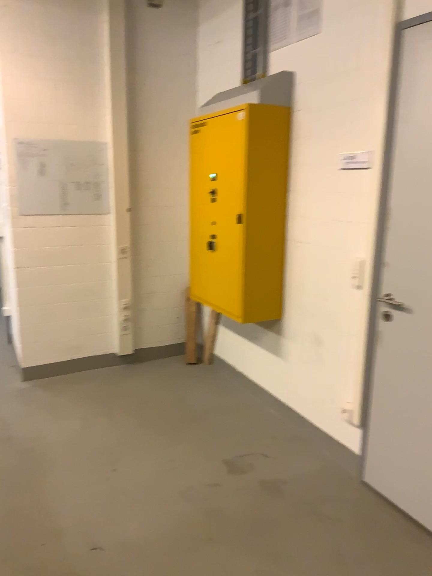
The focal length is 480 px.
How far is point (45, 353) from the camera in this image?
3.79 metres

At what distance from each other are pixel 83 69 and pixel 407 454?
327 cm

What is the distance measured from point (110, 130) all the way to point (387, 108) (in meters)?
2.16

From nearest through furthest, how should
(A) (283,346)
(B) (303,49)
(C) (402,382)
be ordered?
(C) (402,382) → (B) (303,49) → (A) (283,346)

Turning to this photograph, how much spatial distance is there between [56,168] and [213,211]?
1275 millimetres

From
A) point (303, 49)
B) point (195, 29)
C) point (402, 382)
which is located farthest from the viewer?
point (195, 29)

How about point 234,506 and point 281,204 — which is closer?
point 234,506

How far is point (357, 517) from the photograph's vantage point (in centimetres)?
226

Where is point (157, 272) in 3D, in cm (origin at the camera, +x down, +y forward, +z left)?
(-8, 409, 49)

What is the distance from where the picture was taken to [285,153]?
2912 mm

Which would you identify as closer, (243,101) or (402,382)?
(402,382)

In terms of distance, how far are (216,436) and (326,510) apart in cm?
86

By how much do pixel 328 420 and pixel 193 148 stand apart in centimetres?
204

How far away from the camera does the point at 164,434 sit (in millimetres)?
2973

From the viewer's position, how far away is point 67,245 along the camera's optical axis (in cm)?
370

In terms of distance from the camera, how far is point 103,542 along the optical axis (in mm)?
2082

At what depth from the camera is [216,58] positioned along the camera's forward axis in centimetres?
363

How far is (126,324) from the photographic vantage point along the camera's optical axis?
400 centimetres

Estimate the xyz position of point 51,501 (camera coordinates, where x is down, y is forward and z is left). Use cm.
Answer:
(107, 234, 80)

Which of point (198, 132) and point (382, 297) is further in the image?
point (198, 132)

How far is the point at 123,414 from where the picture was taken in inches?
127

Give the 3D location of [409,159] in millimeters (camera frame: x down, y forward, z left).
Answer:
(-533, 2094, -850)

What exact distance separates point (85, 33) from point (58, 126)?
689mm
